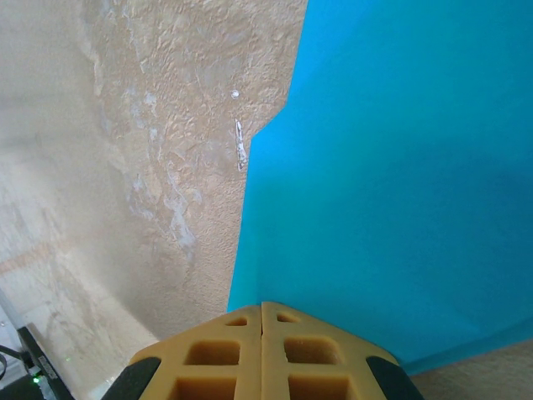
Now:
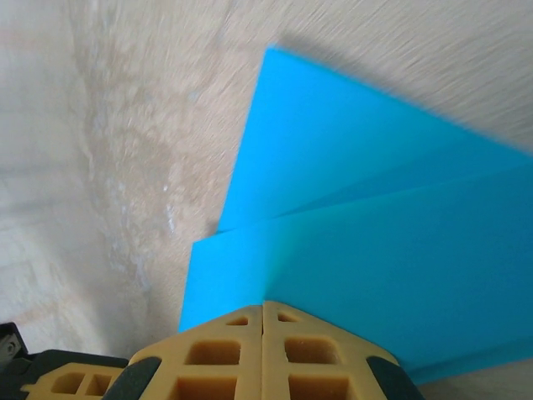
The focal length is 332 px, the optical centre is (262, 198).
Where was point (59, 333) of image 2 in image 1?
[59, 285]
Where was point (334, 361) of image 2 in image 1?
on the gripper
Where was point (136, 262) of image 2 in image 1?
[173, 207]
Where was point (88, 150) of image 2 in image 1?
[92, 49]
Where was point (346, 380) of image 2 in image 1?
on the gripper
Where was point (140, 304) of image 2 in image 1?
[178, 261]
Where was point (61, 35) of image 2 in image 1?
out of view
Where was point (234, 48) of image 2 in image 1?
out of view
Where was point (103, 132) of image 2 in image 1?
[118, 14]
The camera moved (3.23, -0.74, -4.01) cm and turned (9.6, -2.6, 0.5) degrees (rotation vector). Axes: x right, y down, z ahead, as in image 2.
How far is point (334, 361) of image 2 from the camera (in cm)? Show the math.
In image 1: it moves with the camera, so can't triangulate
Estimated depth ~ 6.9 cm
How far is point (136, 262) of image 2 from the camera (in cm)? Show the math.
In image 1: (173, 207)
Lens distortion: small
Without the rotation = (173, 207) rotated by (-9.6, 2.6, -0.5) degrees = (188, 264)
Disparity in x = 188 - 136 = 52 px
Pixels from centre = 188 - 262 = -74 px
Depth = (focal length * move right - pixels from centre * move ahead) / disparity = (332 * 3.23 - (-74) * (-4.01)) / 52 = (1072.36 - 296.74) / 52 = 775.62 / 52 = 14.9 cm
